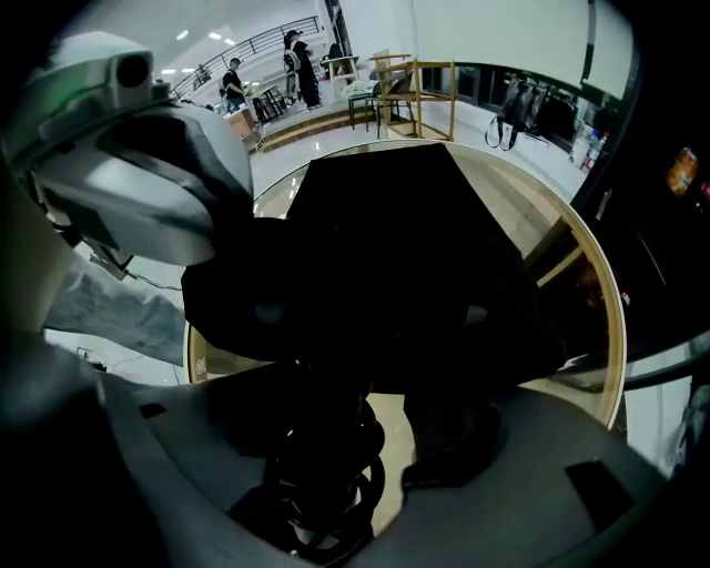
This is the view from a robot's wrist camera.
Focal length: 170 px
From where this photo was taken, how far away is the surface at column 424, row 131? Around 1.072 meters.
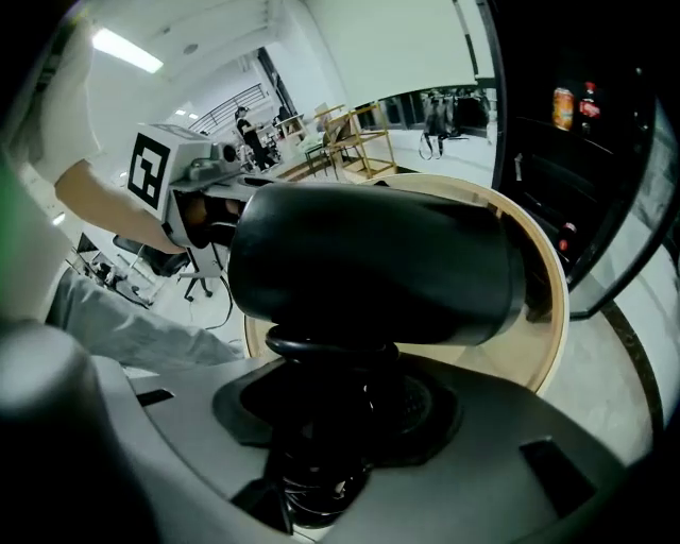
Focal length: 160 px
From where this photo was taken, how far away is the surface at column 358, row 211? Around 0.066 meters.
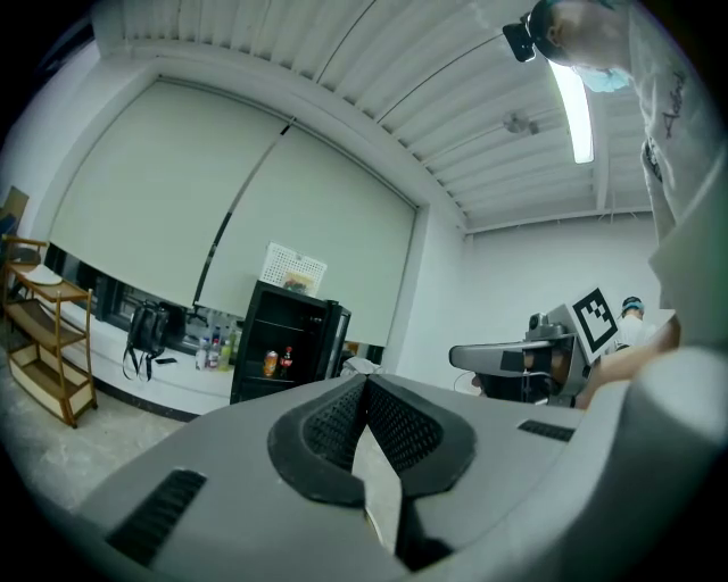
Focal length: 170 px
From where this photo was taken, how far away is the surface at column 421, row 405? Around 0.065 meters.
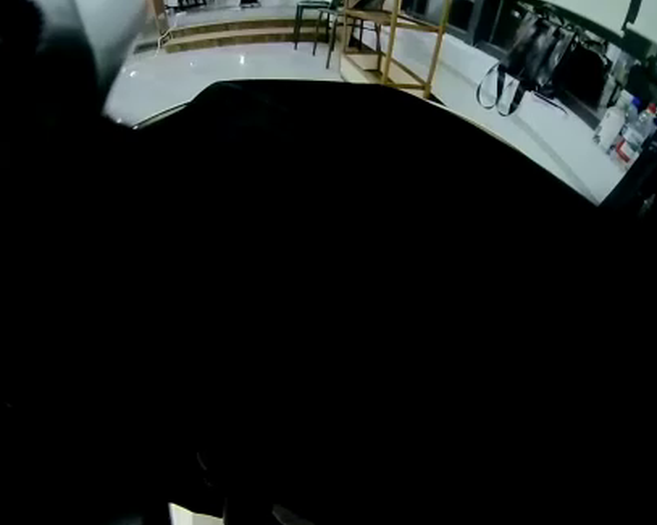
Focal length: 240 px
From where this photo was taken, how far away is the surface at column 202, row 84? Around 1.218 meters.
